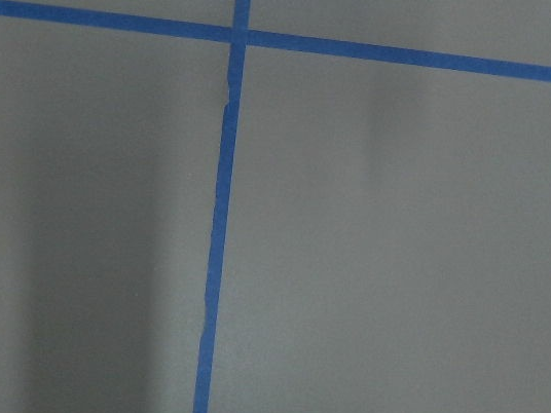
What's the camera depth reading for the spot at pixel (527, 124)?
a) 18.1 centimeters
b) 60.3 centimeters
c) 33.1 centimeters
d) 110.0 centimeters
c
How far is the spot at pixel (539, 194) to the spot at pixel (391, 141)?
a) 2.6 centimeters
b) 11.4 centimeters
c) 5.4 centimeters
b
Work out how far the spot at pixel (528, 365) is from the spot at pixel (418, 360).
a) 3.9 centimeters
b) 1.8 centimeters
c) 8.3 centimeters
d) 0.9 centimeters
c
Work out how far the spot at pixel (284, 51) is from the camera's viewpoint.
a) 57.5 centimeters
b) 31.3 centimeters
b
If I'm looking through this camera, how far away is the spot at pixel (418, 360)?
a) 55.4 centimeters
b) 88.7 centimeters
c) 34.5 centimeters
c
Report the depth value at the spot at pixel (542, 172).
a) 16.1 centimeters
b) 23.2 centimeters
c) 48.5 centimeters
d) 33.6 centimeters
d
